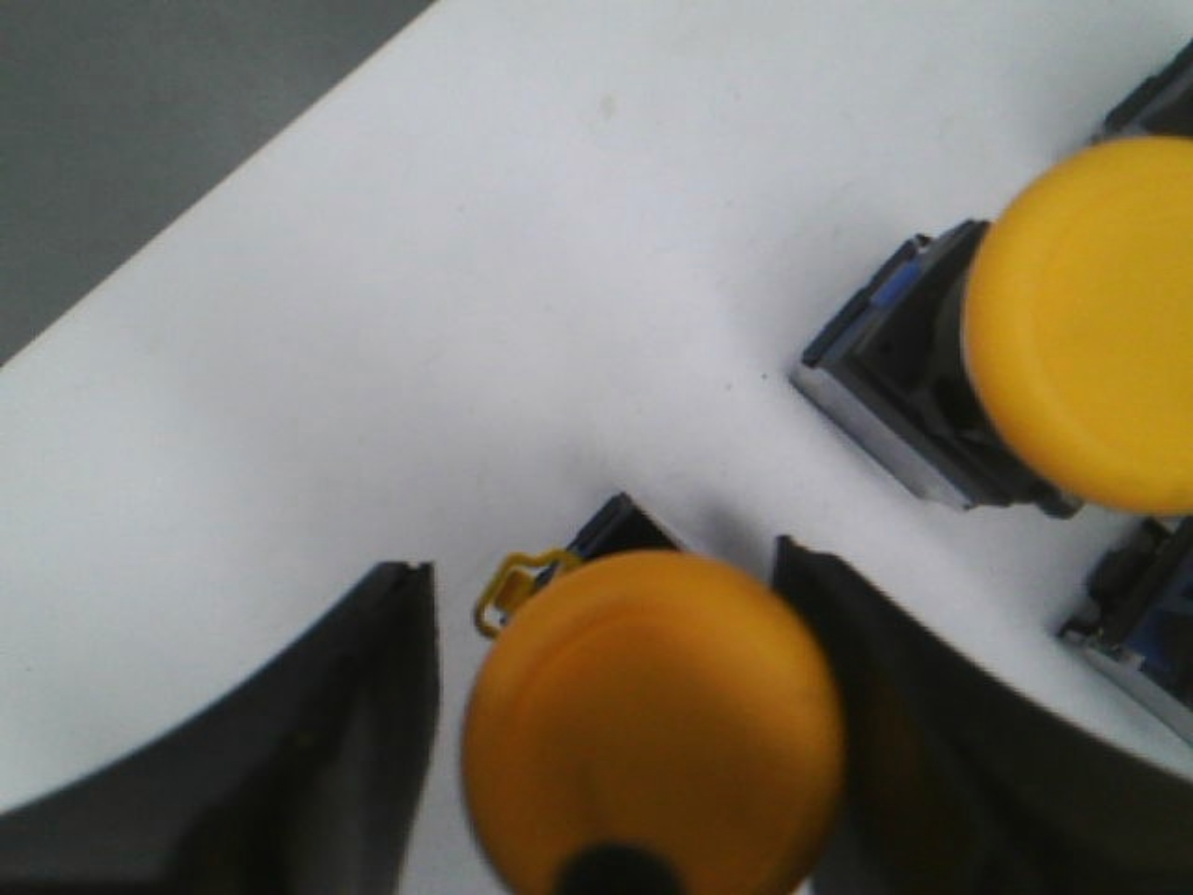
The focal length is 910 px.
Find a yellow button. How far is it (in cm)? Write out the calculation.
Location: (653, 729)
Endpoints: (465, 721), (841, 721)
Size in pixels = 841 - 465 = 376 px
True size ~ 3.7 cm
Depth = focal length * true size / size in pixels = 910 * 3.7 / 376 = 9.0 cm
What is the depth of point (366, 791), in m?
0.091
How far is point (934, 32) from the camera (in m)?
0.171
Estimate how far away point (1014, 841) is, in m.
0.064
